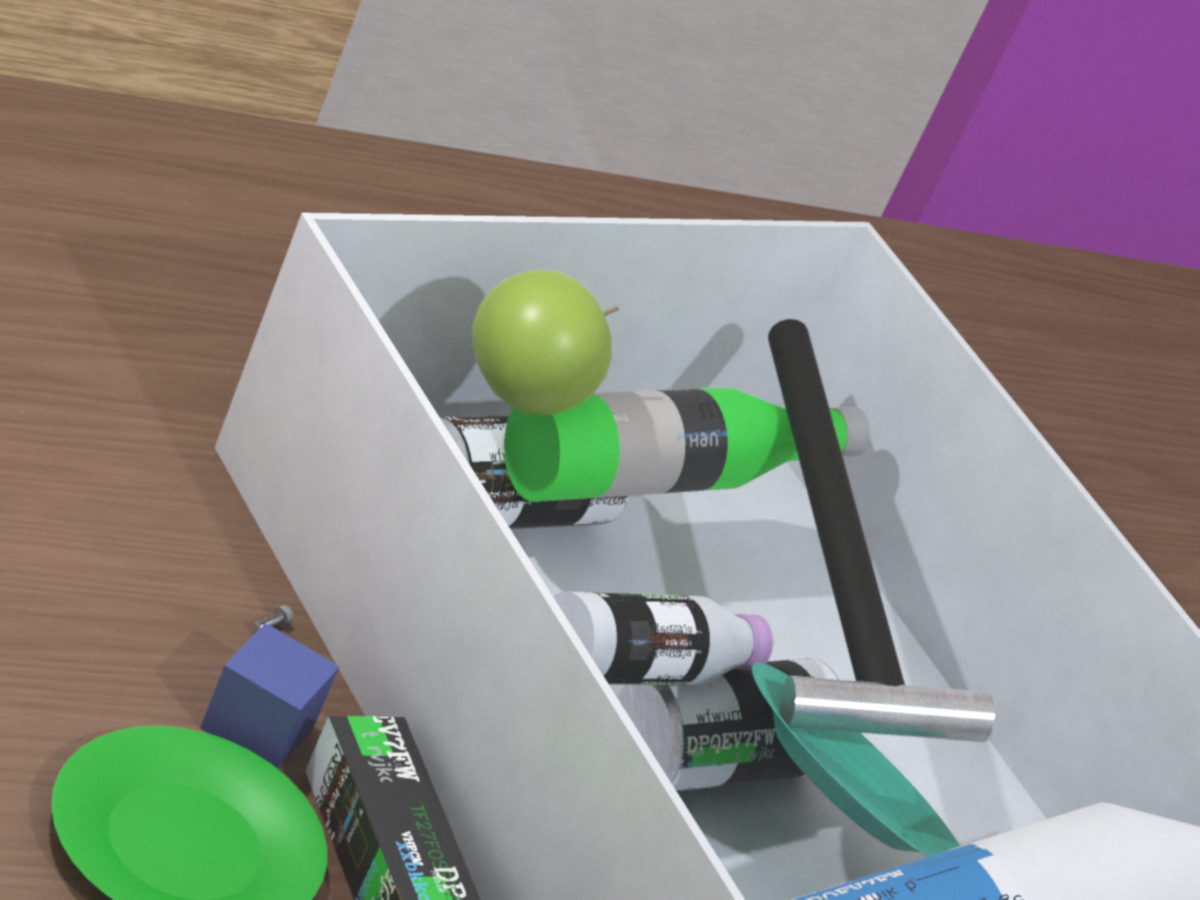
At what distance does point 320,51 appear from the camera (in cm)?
311.1

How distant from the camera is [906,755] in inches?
72.29

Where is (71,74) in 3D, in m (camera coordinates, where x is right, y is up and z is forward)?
(-0.510, 0.362, 3.053)

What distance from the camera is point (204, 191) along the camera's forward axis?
6.695ft

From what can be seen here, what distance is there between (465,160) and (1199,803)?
735 millimetres

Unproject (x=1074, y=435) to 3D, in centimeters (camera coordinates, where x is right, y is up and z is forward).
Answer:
(32.9, 1.0, 219.5)

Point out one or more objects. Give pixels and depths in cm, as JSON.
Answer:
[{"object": "bolt", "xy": [277, 618], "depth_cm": 172.1}, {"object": "plate", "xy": [186, 820], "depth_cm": 158.0}]

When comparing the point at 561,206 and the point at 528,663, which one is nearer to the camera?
the point at 528,663

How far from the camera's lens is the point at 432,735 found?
164.0cm

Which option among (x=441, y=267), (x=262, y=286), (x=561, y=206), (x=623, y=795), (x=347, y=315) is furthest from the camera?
(x=561, y=206)

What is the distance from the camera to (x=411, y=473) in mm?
1650

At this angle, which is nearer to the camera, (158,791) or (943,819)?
(158,791)

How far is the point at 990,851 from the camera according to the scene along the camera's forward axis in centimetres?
155.7

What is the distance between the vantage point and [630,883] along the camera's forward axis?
58.80 inches

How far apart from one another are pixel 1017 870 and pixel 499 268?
19.64 inches

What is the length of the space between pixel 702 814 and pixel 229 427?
0.354m

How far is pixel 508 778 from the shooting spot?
1.580 m

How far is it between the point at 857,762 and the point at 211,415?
0.436m
